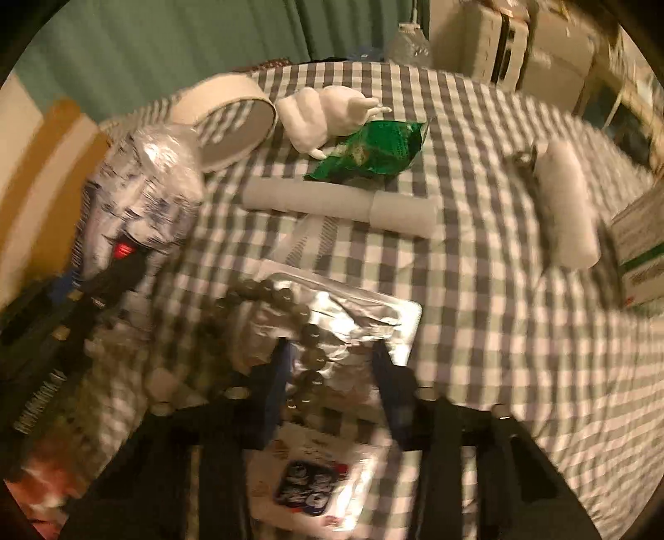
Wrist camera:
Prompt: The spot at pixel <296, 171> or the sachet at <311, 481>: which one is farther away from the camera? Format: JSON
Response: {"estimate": "spot at pixel <296, 171>"}

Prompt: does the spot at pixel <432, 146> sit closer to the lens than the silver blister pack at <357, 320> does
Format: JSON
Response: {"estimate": false}

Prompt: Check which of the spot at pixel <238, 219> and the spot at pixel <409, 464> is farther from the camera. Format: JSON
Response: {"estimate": "spot at pixel <238, 219>"}

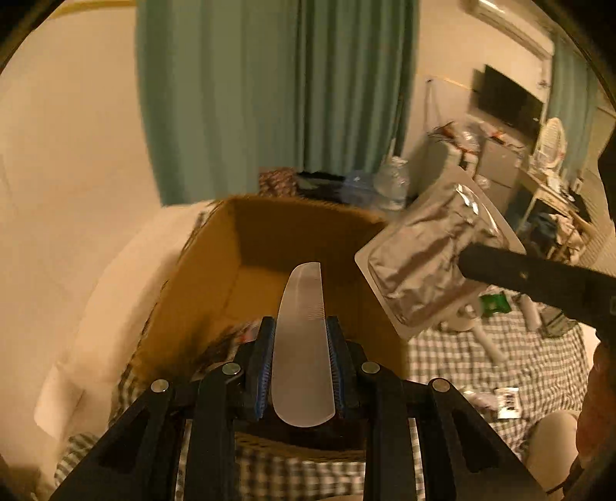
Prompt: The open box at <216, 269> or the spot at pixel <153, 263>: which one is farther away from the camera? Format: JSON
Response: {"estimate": "spot at pixel <153, 263>"}

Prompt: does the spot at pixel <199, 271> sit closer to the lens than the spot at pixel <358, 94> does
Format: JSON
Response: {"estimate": true}

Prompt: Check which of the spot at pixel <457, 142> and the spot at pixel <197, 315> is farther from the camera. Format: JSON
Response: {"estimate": "spot at pixel <457, 142>"}

